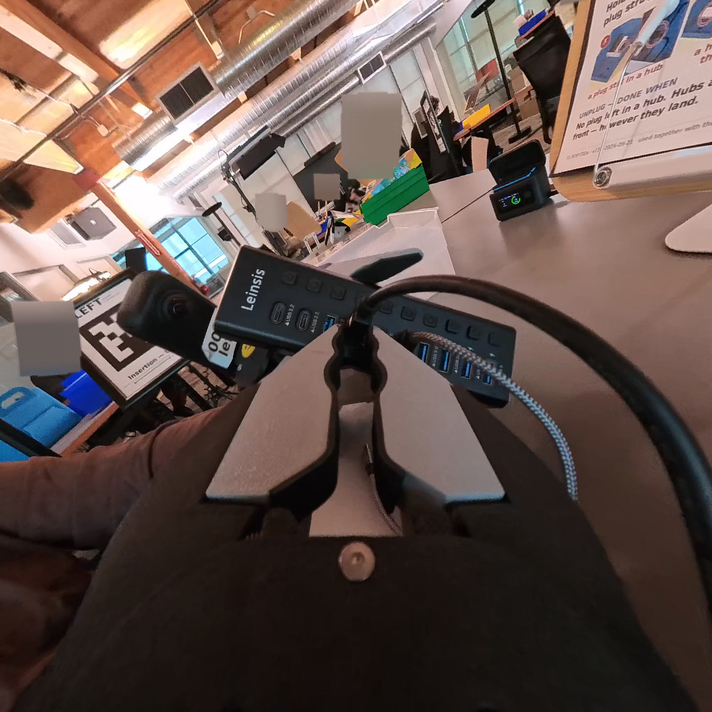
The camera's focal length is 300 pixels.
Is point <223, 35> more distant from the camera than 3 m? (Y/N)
Y
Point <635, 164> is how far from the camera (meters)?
0.19 m
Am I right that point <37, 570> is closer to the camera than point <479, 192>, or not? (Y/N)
Y
